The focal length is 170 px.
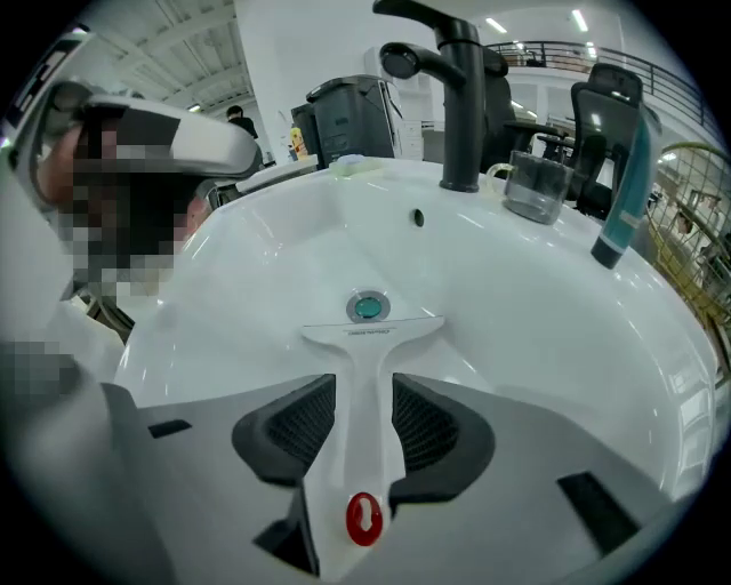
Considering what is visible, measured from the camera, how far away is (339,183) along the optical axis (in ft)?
1.010

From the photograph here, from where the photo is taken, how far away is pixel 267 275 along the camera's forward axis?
0.948 ft

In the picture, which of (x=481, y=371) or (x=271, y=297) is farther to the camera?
(x=271, y=297)

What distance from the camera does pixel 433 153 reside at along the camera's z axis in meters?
2.237

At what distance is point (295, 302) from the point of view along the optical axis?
0.250 meters

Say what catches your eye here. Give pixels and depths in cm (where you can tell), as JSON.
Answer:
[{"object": "white sink", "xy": [537, 342]}, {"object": "white squeegee", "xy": [372, 335]}, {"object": "drain", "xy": [368, 305], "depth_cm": 23.3}]

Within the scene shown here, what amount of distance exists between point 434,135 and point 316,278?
120.69 inches

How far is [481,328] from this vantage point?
14.1 centimetres

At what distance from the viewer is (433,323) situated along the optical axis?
0.174 meters

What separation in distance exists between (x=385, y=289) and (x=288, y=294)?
0.151 m

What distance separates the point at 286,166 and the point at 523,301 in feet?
3.706

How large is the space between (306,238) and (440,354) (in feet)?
1.072

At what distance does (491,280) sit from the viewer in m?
0.121

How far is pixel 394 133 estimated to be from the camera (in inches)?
43.88

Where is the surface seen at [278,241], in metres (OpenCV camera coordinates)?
(-0.176, -0.102, 0.331)

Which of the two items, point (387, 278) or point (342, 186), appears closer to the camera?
point (387, 278)

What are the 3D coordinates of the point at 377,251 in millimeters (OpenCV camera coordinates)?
(23, -61, 267)

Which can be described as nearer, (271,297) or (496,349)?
(496,349)
